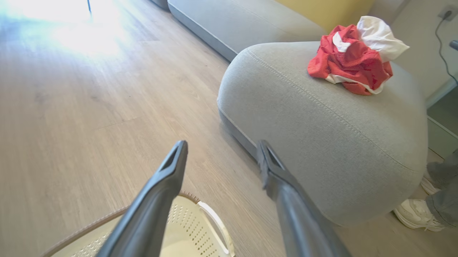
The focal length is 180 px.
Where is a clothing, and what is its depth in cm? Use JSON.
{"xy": [352, 60], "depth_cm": 38.6}
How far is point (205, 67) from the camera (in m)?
1.026
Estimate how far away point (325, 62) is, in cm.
41.2
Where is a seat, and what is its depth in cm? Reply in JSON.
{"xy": [321, 125], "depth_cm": 39.7}
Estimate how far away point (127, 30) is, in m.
1.068
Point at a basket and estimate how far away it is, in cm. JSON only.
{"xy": [189, 228], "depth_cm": 40.8}
